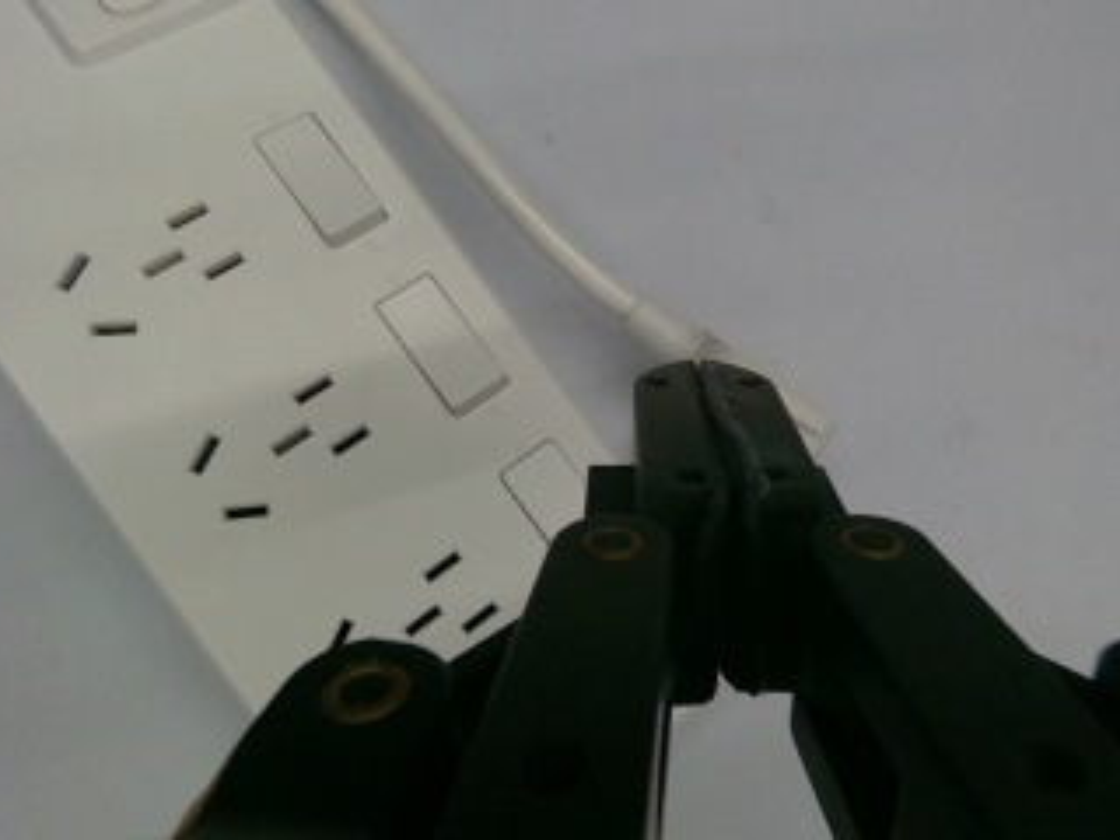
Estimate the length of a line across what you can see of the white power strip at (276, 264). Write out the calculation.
Actual span ≈ 8.4 cm
Endpoints: (44, 422), (403, 178)
Span in the image = √((403 - 44)² + (422 - 178)²) = 434 px
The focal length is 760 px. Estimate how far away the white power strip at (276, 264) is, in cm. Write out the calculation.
Distance from the camera = focal length × actual span / span in the image = 760 × 8.4 / 434 = 14.7 cm
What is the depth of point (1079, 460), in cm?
22.3
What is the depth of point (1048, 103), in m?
0.248
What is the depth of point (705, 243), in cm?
20.8
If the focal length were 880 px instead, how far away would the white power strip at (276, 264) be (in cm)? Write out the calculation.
Distance from the camera = focal length × actual span / span in the image = 880 × 8.4 / 434 = 17.0 cm
